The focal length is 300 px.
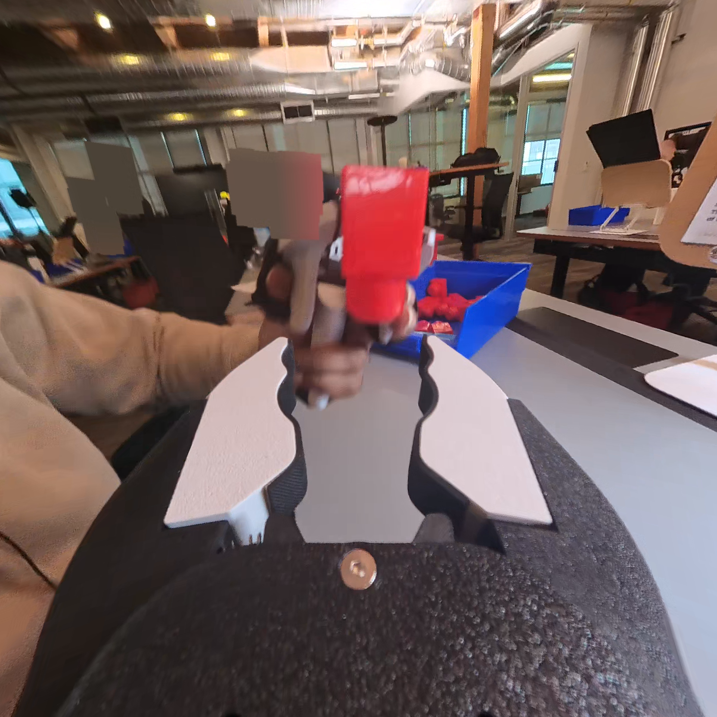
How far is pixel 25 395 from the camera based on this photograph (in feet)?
0.804

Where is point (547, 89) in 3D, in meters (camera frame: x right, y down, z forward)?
(2.930, -4.177, 4.670)

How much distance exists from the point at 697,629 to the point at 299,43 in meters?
6.325

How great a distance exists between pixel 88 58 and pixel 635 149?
18.782 ft

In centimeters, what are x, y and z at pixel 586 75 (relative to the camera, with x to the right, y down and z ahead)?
(286.6, -355.5, 377.6)

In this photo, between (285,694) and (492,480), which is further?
(492,480)

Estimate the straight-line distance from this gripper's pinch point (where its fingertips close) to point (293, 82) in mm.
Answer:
6375

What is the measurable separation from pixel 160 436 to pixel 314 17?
4187mm

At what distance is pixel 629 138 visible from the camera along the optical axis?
147.0cm

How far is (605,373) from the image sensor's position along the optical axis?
1.348 feet

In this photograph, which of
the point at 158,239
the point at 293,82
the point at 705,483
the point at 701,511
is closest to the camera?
the point at 701,511

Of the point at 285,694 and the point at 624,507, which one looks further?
the point at 624,507

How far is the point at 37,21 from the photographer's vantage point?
2.548 metres

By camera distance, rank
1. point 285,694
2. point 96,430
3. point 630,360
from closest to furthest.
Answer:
point 285,694
point 96,430
point 630,360

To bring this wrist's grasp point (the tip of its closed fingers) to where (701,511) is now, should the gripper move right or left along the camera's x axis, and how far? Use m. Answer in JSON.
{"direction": "right", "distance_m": 0.269}

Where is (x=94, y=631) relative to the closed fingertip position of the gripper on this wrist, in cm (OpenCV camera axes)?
(-4.0, 5.0, -9.8)

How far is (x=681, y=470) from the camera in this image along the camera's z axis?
0.269 metres

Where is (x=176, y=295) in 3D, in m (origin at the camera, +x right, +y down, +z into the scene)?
(-0.678, -0.234, 1.118)

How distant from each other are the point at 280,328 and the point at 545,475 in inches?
7.40

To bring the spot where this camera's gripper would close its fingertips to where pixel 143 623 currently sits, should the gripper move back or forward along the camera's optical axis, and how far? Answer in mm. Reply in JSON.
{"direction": "back", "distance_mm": 100}

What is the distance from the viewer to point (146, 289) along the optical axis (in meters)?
3.830

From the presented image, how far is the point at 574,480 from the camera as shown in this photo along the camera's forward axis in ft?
0.223

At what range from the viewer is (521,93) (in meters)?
4.640

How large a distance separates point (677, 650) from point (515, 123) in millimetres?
6756

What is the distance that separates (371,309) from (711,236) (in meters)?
0.419

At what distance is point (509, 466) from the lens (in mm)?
71
